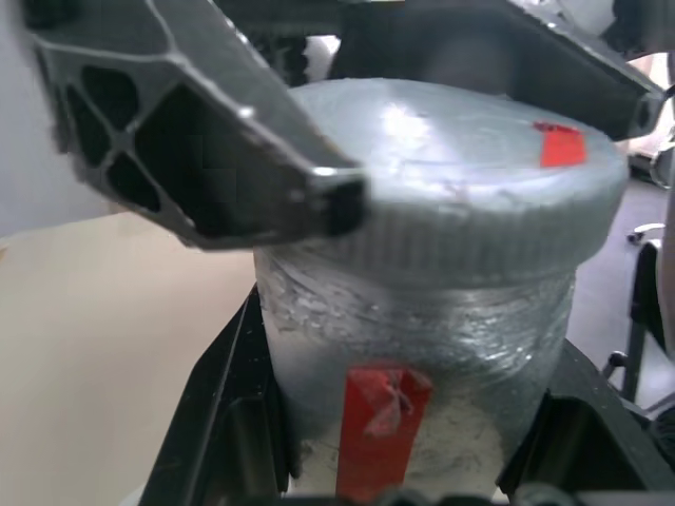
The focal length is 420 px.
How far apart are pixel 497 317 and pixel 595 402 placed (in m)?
0.021

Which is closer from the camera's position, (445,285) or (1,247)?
(445,285)

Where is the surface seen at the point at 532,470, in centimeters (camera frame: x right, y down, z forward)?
(3.0, 3.4, 6.4)

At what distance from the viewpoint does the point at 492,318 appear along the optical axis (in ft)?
0.173

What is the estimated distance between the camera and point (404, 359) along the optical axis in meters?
0.053

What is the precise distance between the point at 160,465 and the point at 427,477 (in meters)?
0.037

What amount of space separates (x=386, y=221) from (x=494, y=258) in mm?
14

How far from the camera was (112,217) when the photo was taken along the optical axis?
0.558 meters

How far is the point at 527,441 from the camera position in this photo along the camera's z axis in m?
0.062

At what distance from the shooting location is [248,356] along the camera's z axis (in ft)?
0.208

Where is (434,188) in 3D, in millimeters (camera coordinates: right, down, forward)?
(12, -8, 50)

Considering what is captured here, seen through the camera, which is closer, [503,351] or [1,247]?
[503,351]

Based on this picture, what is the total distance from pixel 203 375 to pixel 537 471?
0.173 ft

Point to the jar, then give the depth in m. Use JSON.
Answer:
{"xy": [417, 358], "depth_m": 0.052}

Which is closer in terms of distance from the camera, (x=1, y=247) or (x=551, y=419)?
(x=551, y=419)

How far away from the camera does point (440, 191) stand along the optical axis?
5.0cm

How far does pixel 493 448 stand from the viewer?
0.197 ft

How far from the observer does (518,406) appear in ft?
0.189
